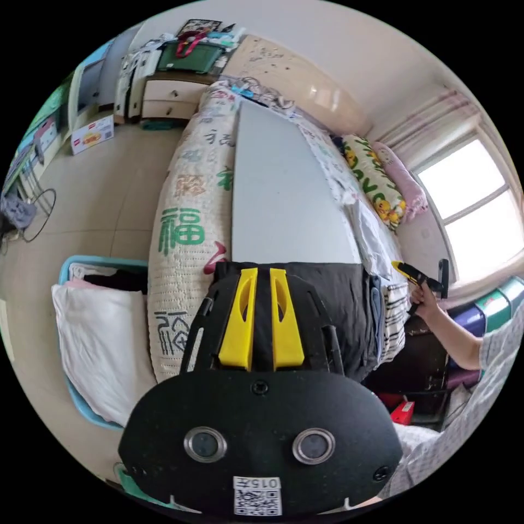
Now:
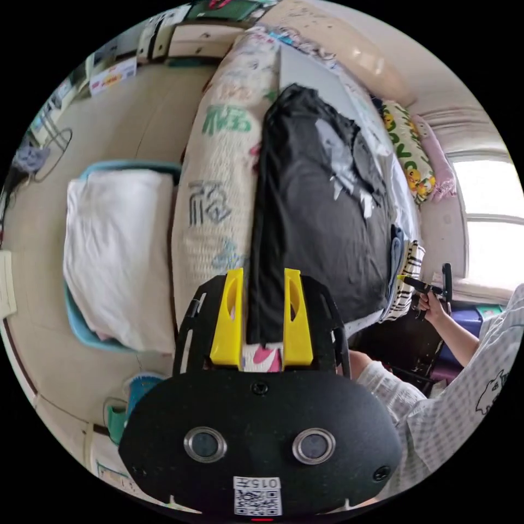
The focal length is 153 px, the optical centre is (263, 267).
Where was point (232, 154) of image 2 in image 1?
[188, 279]
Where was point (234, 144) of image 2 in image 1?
[189, 264]
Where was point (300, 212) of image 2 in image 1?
[262, 322]
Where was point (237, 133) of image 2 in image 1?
[191, 248]
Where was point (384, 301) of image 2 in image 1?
[373, 354]
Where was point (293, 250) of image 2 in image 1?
[259, 362]
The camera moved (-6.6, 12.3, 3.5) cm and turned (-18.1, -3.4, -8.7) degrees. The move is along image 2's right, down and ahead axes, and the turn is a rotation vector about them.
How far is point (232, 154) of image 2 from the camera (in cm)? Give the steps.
Match in image 1: (188, 279)
Lens distortion: too large to triangulate
Depth by eye ≈ 23.9 cm
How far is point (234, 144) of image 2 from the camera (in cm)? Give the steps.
Match in image 1: (189, 264)
Lens distortion: too large to triangulate
Depth by eye ≈ 23.7 cm
